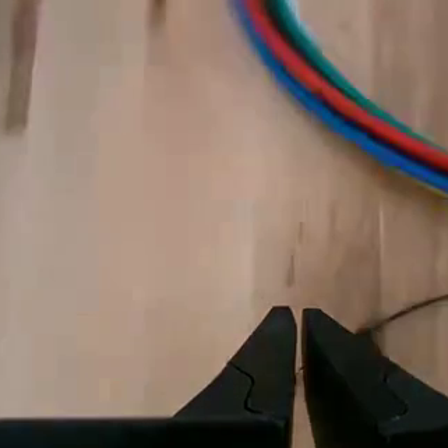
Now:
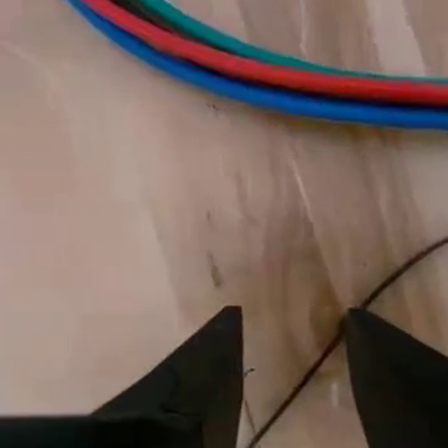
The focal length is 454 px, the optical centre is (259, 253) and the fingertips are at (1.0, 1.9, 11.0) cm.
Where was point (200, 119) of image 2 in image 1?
[317, 152]
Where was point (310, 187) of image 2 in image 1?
[388, 230]
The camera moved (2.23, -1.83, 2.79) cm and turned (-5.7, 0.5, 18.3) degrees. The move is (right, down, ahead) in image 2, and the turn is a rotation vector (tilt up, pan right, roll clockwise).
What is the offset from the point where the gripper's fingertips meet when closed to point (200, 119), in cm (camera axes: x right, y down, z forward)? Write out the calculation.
In image 1: (317, 152)
Lens distortion: small
Without the rotation = (317, 152) rotated by (5.7, -0.5, -18.3) degrees = (272, 91)
Disparity in x = 272 − 200 = 72 px
Pixels from centre = 272 − 259 = 13 px
Depth = (focal length × move right − pixels from centre × move ahead) ÷ disparity = (454 × 2.23 − 13 × 2.79) ÷ 72 = (1012.42 − 36.27) ÷ 72 = 976.15 ÷ 72 = 13.6 cm
Right of the camera = (x − centre x) × depth ÷ focal length = (200 − 259) × 13.6 ÷ 454 = -1.8 cm
Down from the camera = (y − centre y) × depth ÷ focal length = (119 − 253) × 13.6 ÷ 454 = -4.0 cm
From the fingertips = (right, down, depth) − fingertips = (-1.8, -4.0, 13.6) − (1.0, 1.9, 11.0) = (-2.8, -5.9, 2.6) cm
Between the fingers? no
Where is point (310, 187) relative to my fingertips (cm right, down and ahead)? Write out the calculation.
In image 1: (388, 230)
Lens distortion: small
Without the rotation = (388, 230) rotated by (5.7, -0.5, -18.3) degrees = (365, 146)
Disparity in x = 365 − 310 = 55 px
Pixels from centre = 365 − 259 = 106 px
Depth = (focal length × move right − pixels from centre × move ahead) ÷ disparity = (454 × 2.23 − 106 × 2.79) ÷ 55 = (1012.42 − 295.74) ÷ 55 = 716.68 ÷ 55 = 13.0 cm
Right of the camera = (x − centre x) × depth ÷ focal length = (310 − 259) × 13.0 ÷ 454 = 1.5 cm
Down from the camera = (y − centre y) × depth ÷ focal length = (187 − 253) × 13.0 ÷ 454 = -1.9 cm
From the fingertips = (right, down, depth) − fingertips = (1.5, -1.9, 13.0) − (1.0, 1.9, 11.0) = (0.5, -3.8, 2.0) cm
Between the fingers? no
